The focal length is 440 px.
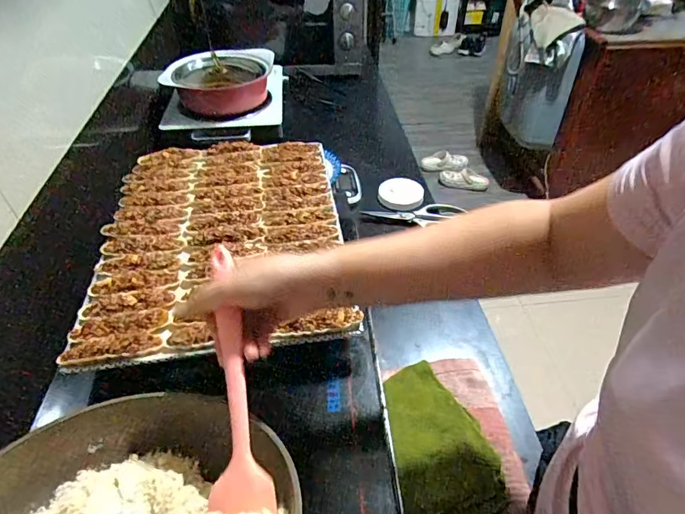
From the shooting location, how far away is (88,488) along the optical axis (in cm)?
35.4

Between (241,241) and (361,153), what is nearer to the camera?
(241,241)

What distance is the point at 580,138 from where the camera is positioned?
2052mm

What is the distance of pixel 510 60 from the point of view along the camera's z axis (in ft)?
6.50

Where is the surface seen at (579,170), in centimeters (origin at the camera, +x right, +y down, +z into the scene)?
(118.0, -43.3, 219.3)

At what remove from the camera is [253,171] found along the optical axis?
0.73 m

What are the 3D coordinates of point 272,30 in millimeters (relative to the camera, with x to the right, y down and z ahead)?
(-218, -708, 1377)

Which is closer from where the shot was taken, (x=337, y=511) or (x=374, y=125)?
(x=337, y=511)

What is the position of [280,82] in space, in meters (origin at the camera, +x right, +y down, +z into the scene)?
(-0.177, -0.494, 1.247)

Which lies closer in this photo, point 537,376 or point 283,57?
point 537,376

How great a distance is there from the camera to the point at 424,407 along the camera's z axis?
54.1 centimetres

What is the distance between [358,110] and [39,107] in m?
0.83

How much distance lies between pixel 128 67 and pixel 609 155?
6.907 ft

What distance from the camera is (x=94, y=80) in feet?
3.64

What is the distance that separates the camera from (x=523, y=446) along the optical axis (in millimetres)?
519

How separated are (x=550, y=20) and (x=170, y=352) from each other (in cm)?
194.2

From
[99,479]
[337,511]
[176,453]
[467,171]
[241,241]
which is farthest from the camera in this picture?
[467,171]

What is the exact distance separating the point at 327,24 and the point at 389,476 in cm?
122.8

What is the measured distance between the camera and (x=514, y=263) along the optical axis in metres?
0.38

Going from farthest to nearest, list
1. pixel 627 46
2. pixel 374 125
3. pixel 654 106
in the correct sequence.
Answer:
pixel 654 106
pixel 627 46
pixel 374 125

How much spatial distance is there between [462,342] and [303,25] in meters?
1.11

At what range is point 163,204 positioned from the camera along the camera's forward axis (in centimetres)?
66.0

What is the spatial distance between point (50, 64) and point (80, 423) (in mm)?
1017
